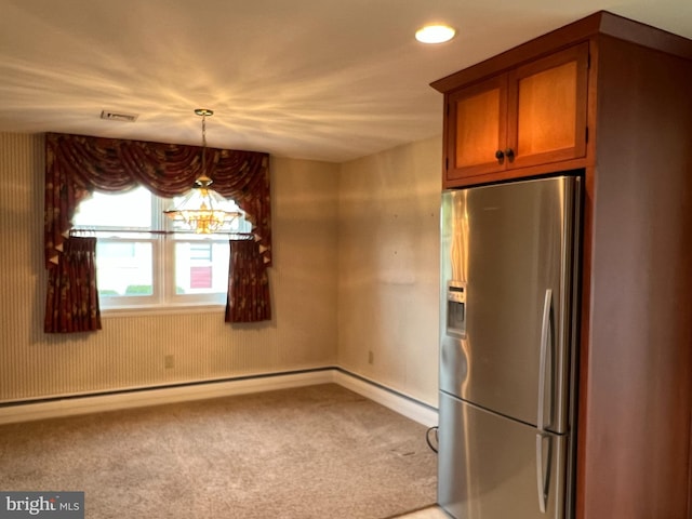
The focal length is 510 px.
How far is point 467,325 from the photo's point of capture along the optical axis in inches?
97.7

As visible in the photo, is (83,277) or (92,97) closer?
(92,97)

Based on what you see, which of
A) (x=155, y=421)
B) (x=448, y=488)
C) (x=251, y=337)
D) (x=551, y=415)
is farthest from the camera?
(x=251, y=337)

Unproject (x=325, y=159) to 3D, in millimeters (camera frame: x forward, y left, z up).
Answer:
(5137, 200, 1000)

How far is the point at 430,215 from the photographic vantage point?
4055mm

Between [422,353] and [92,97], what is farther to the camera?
[422,353]

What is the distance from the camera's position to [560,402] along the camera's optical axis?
2066 millimetres

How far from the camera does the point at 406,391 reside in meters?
4.38

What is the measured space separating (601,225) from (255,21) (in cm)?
159

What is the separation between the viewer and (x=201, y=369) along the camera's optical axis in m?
4.78

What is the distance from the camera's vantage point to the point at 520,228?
7.26 feet

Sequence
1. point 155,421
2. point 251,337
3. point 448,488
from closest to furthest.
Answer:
point 448,488, point 155,421, point 251,337

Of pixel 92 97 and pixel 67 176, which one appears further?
pixel 67 176

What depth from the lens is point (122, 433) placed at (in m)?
3.84

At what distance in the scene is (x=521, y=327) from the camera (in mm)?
2209

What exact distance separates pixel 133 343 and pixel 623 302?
387 cm

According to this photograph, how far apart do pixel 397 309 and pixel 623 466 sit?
8.23 feet

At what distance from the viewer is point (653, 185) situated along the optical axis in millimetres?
2156

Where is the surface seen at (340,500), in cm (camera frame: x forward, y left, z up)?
(286, 3, -134)

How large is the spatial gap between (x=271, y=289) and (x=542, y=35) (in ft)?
11.7

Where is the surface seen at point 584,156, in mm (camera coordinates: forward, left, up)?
(2016, -935, 405)

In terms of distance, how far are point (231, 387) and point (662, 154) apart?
400cm

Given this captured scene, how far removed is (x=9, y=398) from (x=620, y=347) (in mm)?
4304
